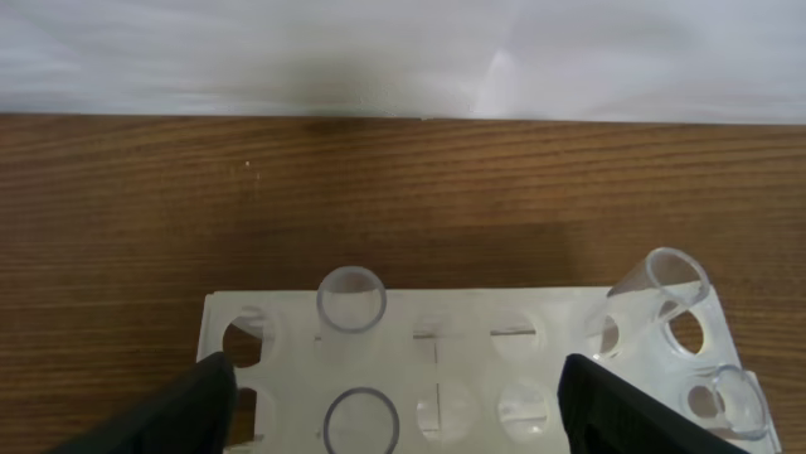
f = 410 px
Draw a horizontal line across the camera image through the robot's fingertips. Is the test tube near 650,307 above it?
yes
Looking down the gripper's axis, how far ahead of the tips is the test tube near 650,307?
roughly 5 cm
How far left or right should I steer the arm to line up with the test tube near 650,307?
9 cm to the right
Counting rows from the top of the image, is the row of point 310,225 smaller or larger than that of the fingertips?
smaller
